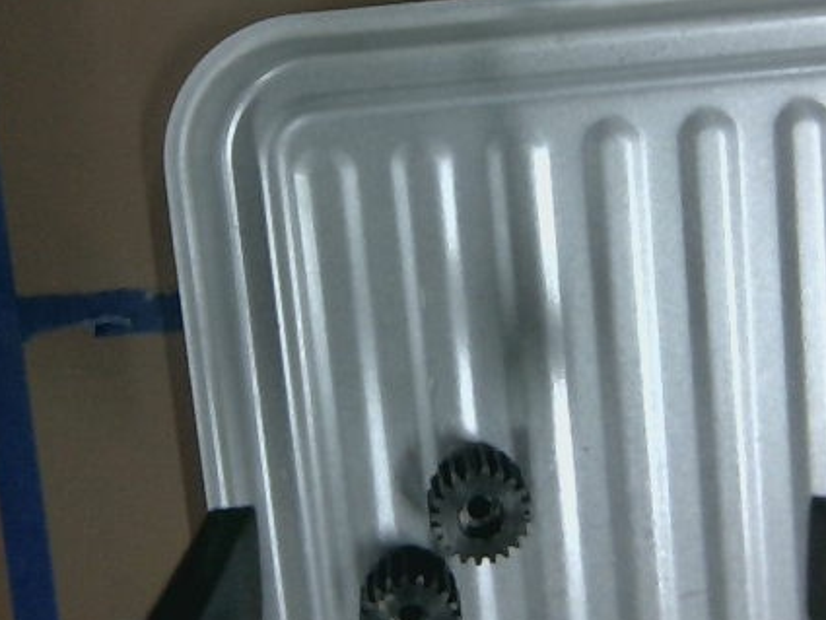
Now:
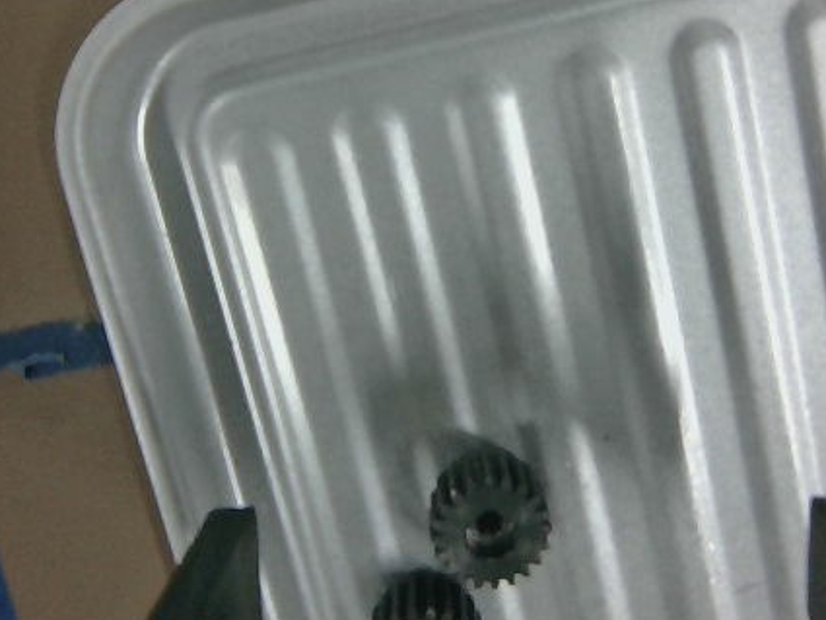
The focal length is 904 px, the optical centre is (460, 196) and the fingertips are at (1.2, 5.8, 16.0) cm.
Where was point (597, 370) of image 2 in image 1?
[585, 388]
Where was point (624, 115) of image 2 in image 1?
[635, 177]
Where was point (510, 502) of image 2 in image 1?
[500, 490]
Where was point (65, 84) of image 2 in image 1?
[180, 90]
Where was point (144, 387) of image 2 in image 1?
[203, 354]
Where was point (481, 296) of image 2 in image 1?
[495, 313]
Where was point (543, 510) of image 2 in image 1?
[527, 502]
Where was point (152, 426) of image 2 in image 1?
[204, 387]
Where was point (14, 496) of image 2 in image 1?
[67, 437]
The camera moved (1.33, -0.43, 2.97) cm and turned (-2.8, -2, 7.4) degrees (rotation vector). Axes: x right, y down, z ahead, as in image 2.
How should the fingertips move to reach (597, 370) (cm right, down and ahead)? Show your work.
Match in image 1: (585, 388)
Lens distortion: small
With the camera's turn undone = (585, 388) rotated by (2.8, 2, -7.4) degrees = (637, 324)
Disparity in y = 324 - 370 = -46 px
Pixels from centre = 324 - 196 = 128 px
Depth = (focal length · move down - pixels from centre · move ahead) / disparity = (904 · (-0.43) - 128 · 2.97) / (-46) = (-388.72 - 380.16) / (-46) = -768.88 / (-46) = 16.7 cm
Right of the camera = (x - centre x) · depth / focal length = (597 - 460) · 16.7 / 904 = 2.5 cm
Down from the camera = (y - centre y) · depth / focal length = (370 - 196) · 16.7 / 904 = 3.2 cm
Offset = (right, down, depth) - fingertips = (2.5, 3.2, 16.7) - (1.2, 5.8, 16.0) = (1.3, -2.6, 0.7) cm
Between the fingers? no
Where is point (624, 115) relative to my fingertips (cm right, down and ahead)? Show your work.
Match in image 1: (635, 177)
Lens distortion: small
With the camera's turn undone = (635, 177) rotated by (2.8, 2, -7.4) degrees = (662, 108)
Disparity in x = 662 - 624 = 38 px
Pixels from centre = 662 - 460 = 202 px
Depth = (focal length · move right - pixels from centre · move ahead) / disparity = (904 · 1.33 - 202 · 2.97) / 38 = (1202.32 - 599.94) / 38 = 602.38 / 38 = 15.9 cm
Right of the camera = (x - centre x) · depth / focal length = (624 - 460) · 15.9 / 904 = 2.9 cm
Down from the camera = (y - centre y) · depth / focal length = (115 - 196) · 15.9 / 904 = -1.4 cm
Offset = (right, down, depth) - fingertips = (2.9, -1.4, 15.9) - (1.2, 5.8, 16.0) = (1.7, -7.2, -0.1) cm
Between the fingers? no
